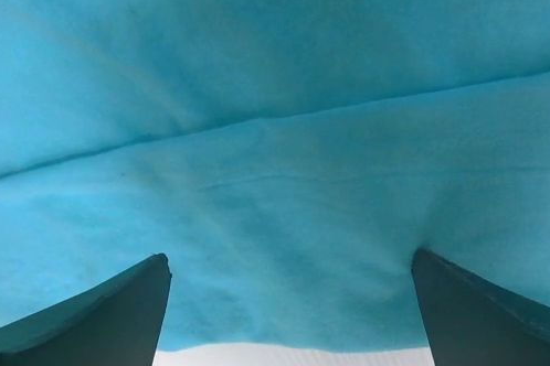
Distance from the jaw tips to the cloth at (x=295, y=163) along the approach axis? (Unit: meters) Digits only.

0.03

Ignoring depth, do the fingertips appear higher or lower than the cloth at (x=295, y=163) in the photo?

lower

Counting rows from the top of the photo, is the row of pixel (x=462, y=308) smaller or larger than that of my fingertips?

larger

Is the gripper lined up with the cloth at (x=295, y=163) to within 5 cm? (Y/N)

Y

